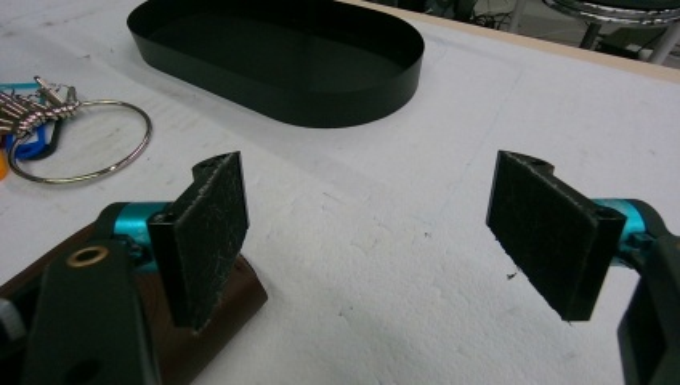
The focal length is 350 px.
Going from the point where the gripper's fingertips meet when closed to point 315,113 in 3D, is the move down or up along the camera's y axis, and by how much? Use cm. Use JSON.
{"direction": "up", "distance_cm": 6.2}

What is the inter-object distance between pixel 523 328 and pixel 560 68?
0.843 ft

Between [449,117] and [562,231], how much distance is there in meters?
0.19

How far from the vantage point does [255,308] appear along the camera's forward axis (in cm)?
15.1

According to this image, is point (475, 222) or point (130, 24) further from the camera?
point (130, 24)

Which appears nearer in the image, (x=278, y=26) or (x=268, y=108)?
(x=268, y=108)

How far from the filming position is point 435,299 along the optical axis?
16.2 cm

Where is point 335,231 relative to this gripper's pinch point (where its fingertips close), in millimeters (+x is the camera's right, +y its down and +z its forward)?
(-11, 15, 78)

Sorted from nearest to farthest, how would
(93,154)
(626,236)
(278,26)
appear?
(626,236) < (93,154) < (278,26)

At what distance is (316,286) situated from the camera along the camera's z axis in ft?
0.55

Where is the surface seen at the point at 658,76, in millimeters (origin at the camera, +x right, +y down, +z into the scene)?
(280, -102, 304)

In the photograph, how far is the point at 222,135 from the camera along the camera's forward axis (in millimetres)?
250

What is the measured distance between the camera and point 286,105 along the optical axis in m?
0.24

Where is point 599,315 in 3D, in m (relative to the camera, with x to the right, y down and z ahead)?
(0.117, 0.056, 0.156)

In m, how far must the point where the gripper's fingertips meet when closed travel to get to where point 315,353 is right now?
0.07

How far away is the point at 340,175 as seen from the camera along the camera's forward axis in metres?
0.22

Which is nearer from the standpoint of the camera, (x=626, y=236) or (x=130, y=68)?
(x=626, y=236)

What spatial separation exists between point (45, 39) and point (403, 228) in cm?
43.1

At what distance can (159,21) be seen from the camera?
1.219 ft

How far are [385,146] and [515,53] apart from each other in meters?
0.19

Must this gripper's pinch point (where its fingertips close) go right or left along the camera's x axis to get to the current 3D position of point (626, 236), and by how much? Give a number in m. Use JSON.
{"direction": "right", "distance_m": 0.054}

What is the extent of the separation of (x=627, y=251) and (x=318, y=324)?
11.7cm

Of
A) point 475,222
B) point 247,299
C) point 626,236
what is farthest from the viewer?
point 475,222

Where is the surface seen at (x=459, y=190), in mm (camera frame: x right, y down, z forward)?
(72, -1, 209)

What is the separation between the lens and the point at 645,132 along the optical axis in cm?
24.4

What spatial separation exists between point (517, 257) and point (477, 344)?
7.0 centimetres

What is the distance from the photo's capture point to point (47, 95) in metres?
0.26
